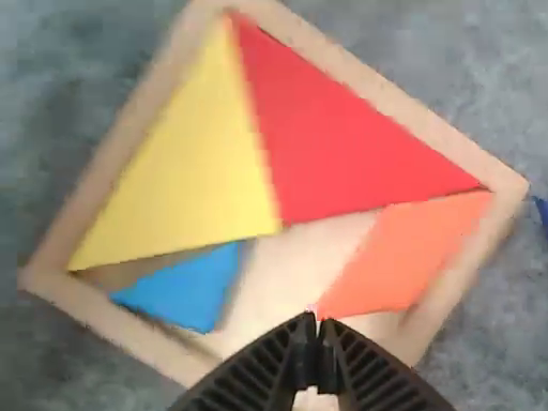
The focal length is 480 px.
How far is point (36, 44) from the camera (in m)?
0.166
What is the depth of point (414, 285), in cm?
17.2
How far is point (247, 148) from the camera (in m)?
0.167
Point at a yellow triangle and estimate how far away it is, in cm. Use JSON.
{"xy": [188, 184], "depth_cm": 16.7}
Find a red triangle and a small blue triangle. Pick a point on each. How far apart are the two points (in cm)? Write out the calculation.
Red triangle: at (343, 146), depth ≈ 16.8 cm
Small blue triangle: at (183, 288), depth ≈ 17.0 cm
Difference in the image plane ≈ 7.4 cm
Depth difference = 17.0 - 16.8 = 0.2 cm
Total distance = √(difference in the image plane² + depth difference²) = √(7.4² + 0.2²) = 7.4 cm
